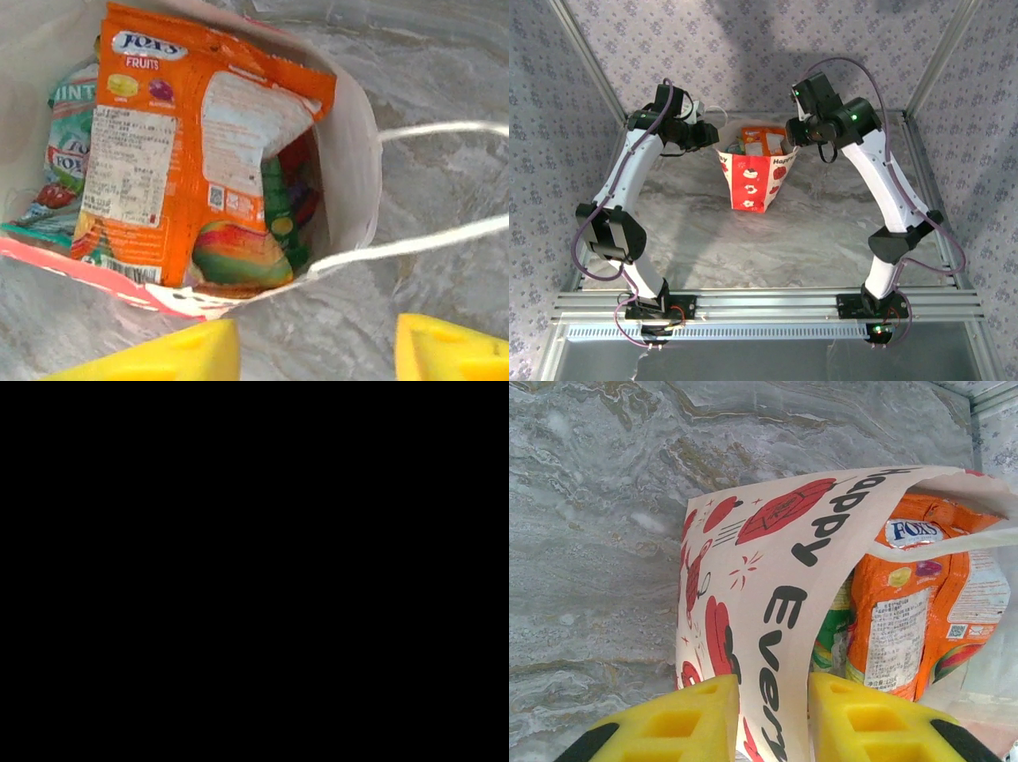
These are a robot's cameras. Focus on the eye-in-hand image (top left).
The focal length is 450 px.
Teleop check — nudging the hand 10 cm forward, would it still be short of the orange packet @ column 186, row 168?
Yes.
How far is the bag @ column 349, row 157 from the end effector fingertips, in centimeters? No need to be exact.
15 cm.
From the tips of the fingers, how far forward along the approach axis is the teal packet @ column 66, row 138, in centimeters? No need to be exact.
20 cm.
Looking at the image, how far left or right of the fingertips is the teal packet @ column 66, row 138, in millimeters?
Left: 159 mm.
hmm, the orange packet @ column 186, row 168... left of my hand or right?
Left.
